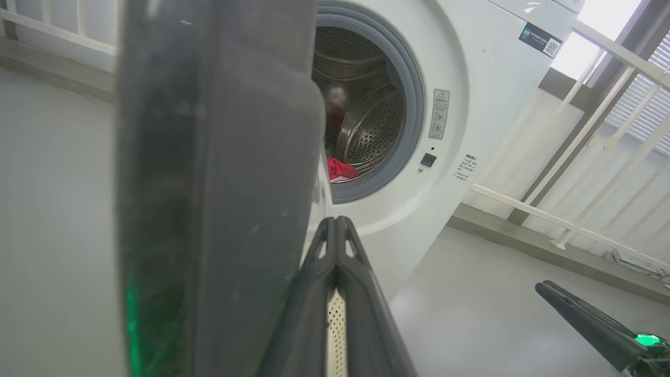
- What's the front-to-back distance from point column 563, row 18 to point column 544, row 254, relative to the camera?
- 106.0 centimeters
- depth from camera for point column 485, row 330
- 79.8 centimeters
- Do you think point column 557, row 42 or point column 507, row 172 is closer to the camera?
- Point column 557, row 42
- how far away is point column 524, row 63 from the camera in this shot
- 37.5 centimeters
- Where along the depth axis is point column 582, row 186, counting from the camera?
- 137.8 centimeters
